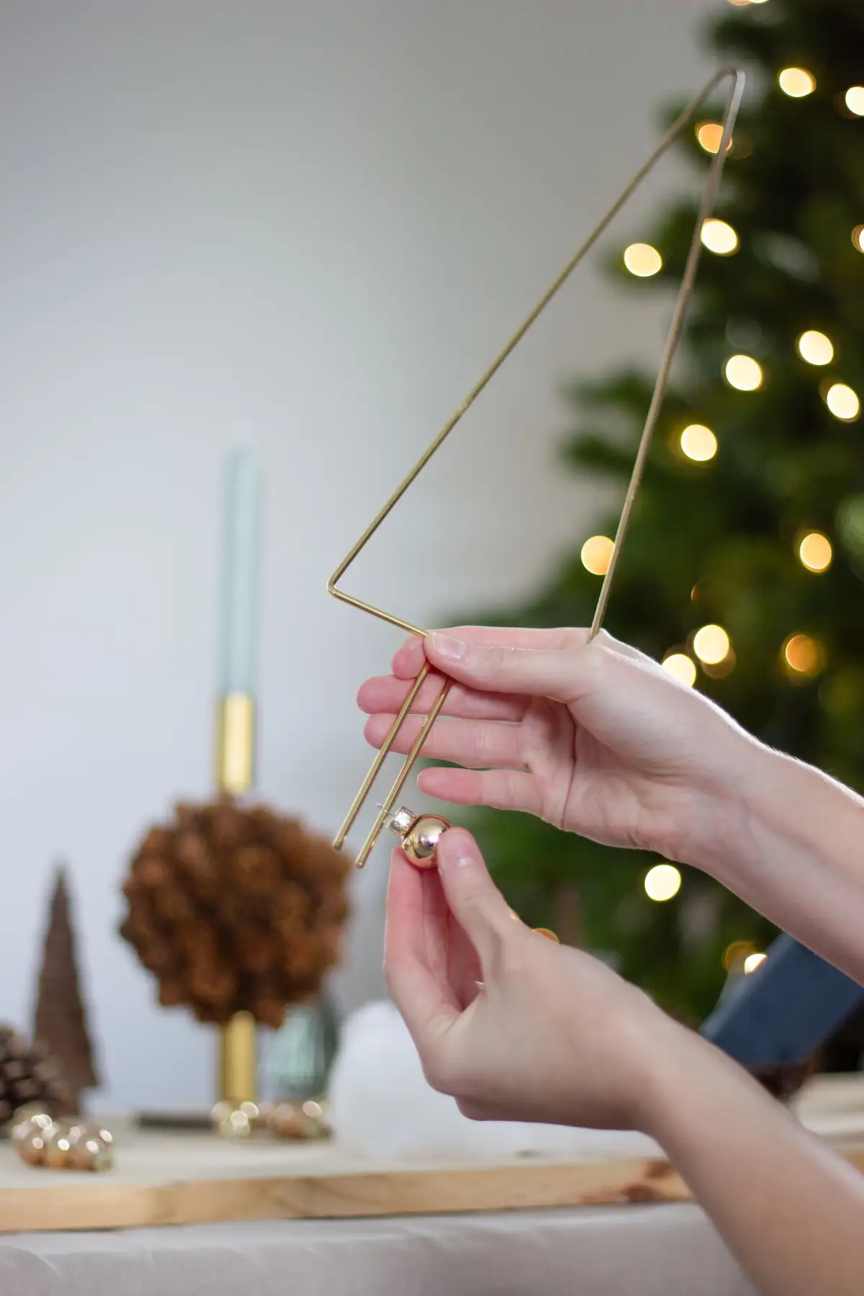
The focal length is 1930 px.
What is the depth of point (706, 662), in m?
1.47
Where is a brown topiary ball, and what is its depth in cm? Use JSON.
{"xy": [235, 910], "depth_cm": 106.3}
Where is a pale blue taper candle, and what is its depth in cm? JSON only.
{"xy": [240, 576], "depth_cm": 124.8}
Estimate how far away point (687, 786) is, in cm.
83.0
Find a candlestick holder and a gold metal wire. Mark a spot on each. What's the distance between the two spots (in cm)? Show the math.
Candlestick holder: at (235, 785), depth ≈ 120.4 cm
Gold metal wire: at (482, 385), depth ≈ 88.5 cm
Gap in the image plane ≈ 25.3 cm
Depth gap = 120.4 − 88.5 = 31.9 cm
Total distance = √(gap in the image plane² + depth gap²) = √(25.3² + 31.9²) = 40.7 cm
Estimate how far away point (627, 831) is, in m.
0.86
